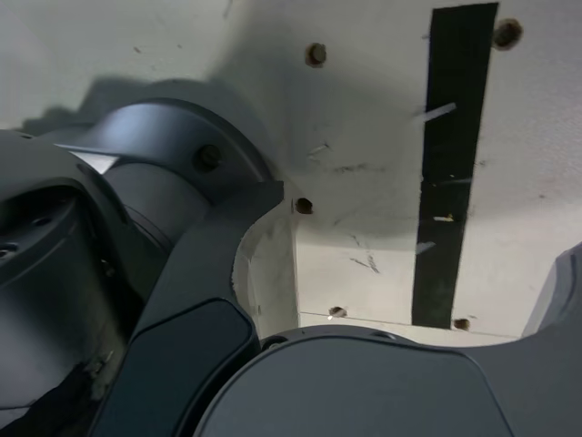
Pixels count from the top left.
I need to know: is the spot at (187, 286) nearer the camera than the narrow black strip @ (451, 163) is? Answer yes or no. Yes
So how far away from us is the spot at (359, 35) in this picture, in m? About 0.130 meters
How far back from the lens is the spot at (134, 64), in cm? About 16.0 centimeters
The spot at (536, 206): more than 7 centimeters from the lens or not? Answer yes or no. Yes
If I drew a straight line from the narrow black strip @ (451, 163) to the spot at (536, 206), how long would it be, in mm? About 40 millimeters
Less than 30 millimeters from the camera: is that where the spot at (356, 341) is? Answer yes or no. No
